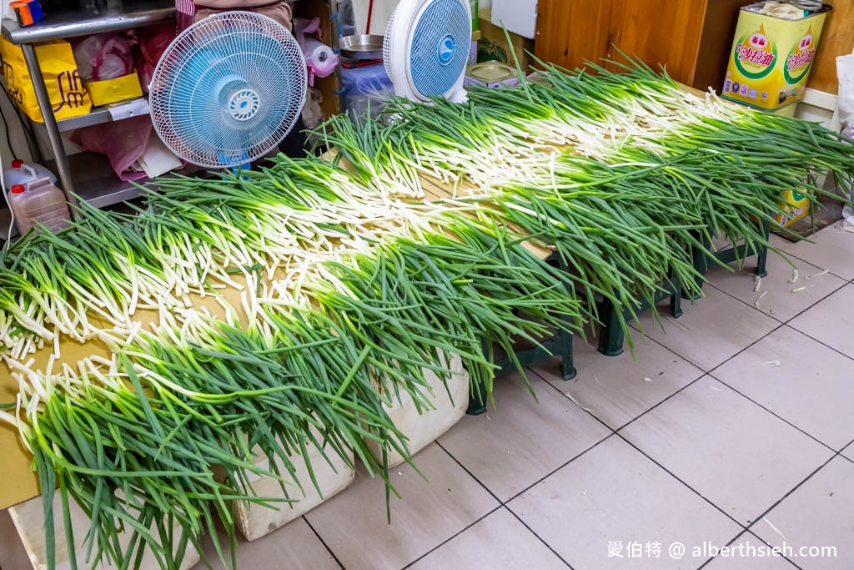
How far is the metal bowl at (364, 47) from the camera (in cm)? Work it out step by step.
Edges: (339, 47), (382, 47)
Real size ≈ 17.9 cm
Size in the image = 382 - 339 = 43 px
Focal length ≈ 670 px
Depth = focal length × real size / size in the image = 670 × 17.9 / 43 = 278.9 cm
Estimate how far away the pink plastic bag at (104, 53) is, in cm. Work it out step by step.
Edges: (72, 44), (136, 44)
Real size ≈ 21.7 cm
Size in the image = 136 - 72 = 64 px
Depth = focal length × real size / size in the image = 670 × 21.7 / 64 = 227.2 cm
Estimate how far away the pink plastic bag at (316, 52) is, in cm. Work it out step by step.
Edges: (294, 19), (313, 85)
Real size ≈ 27.5 cm
Size in the image = √((313 - 294)² + (85 - 19)²) = 69 px
Depth = focal length × real size / size in the image = 670 × 27.5 / 69 = 267.0 cm
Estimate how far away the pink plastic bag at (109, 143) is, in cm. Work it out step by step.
Edges: (70, 137), (150, 137)
Real size ≈ 29.9 cm
Size in the image = 150 - 70 = 80 px
Depth = focal length × real size / size in the image = 670 × 29.9 / 80 = 250.4 cm
